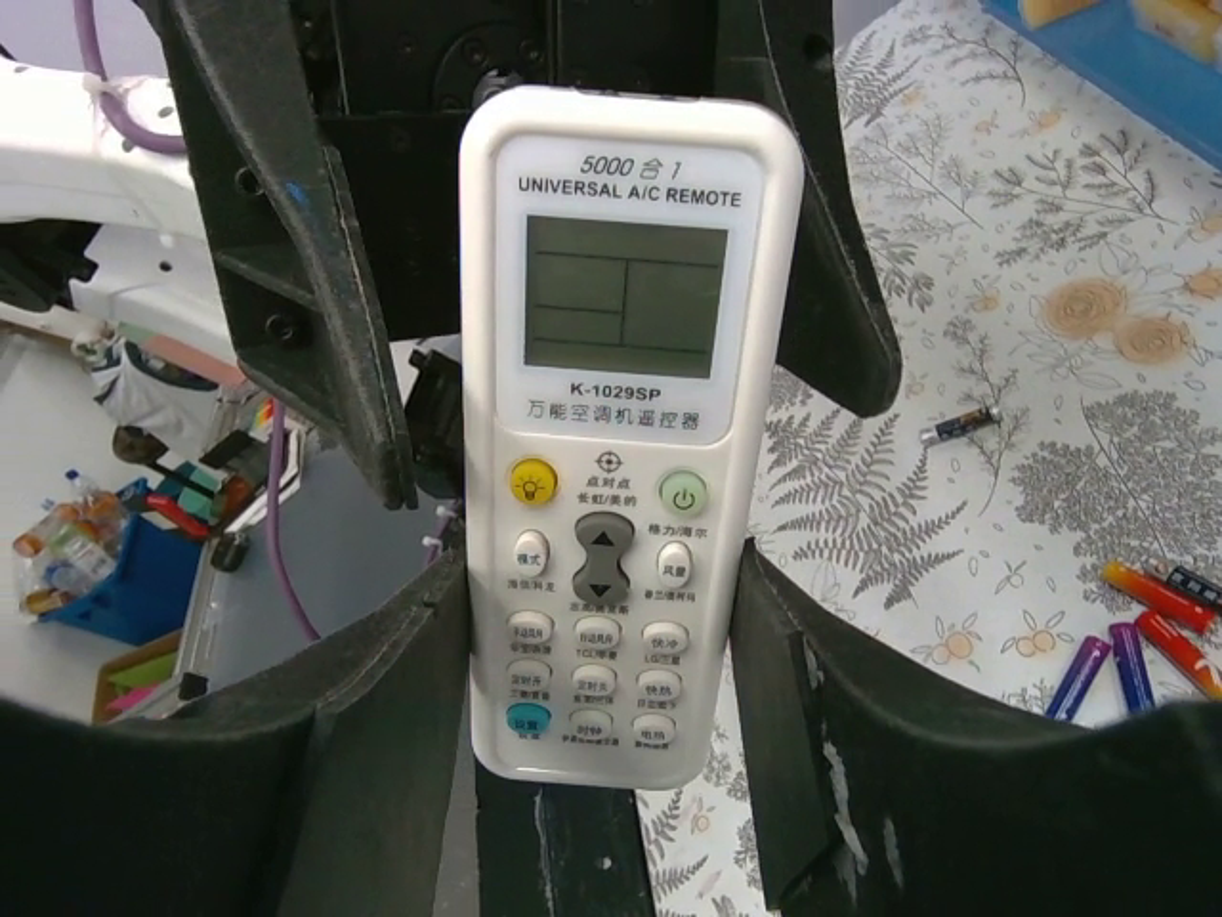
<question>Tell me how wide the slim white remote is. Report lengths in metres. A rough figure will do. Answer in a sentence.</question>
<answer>I'd put it at 0.05 metres.</answer>
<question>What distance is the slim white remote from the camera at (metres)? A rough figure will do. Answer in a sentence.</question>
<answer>That's 0.11 metres.</answer>
